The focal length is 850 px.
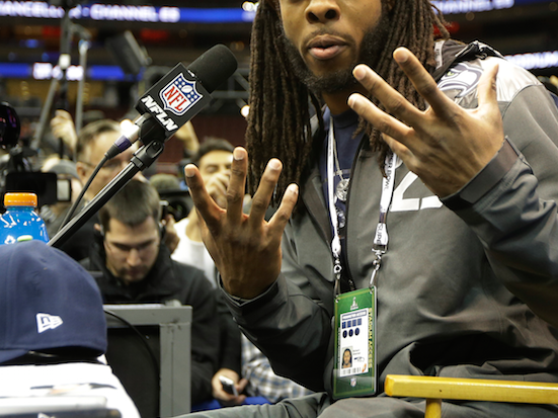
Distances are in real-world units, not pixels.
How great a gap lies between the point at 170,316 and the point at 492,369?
1.31 metres

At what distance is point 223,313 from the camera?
3.57m

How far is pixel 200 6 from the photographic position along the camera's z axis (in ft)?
66.9

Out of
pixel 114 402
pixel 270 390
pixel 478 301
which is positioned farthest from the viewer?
pixel 270 390

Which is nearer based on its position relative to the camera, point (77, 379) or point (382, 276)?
point (77, 379)

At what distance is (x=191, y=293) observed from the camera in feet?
11.5

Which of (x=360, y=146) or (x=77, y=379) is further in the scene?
(x=360, y=146)

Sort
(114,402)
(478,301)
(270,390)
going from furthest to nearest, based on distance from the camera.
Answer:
(270,390) → (478,301) → (114,402)

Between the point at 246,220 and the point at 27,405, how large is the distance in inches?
28.4

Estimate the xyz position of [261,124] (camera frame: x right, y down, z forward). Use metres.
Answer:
(-0.03, -0.17, 1.77)

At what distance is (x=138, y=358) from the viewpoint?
2458mm

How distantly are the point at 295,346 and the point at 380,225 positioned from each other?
287 mm

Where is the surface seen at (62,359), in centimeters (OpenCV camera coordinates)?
(-27, 19, 111)

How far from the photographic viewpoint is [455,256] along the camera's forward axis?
1.34 meters

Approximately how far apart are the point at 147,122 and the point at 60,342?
1.94 ft

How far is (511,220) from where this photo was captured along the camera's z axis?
1.11 m

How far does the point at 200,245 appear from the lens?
4.08m

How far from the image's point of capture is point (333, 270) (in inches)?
62.7

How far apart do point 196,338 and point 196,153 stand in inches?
63.8

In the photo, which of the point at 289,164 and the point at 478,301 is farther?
the point at 289,164

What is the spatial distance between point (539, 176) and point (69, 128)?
203 inches

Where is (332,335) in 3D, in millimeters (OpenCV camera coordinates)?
(103, 241, 1616)

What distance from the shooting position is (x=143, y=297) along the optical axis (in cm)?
331
